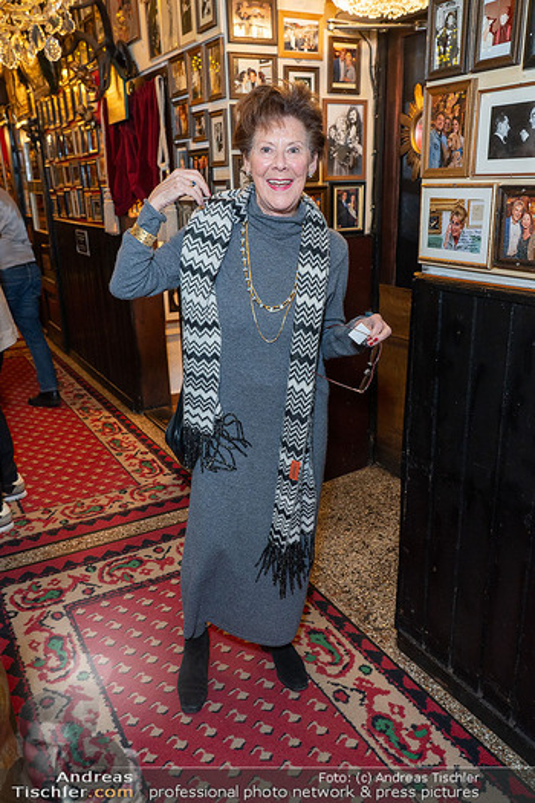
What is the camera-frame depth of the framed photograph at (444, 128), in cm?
164.7
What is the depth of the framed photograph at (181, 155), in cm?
320.1
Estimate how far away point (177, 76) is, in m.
2.99
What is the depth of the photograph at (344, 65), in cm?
289.3
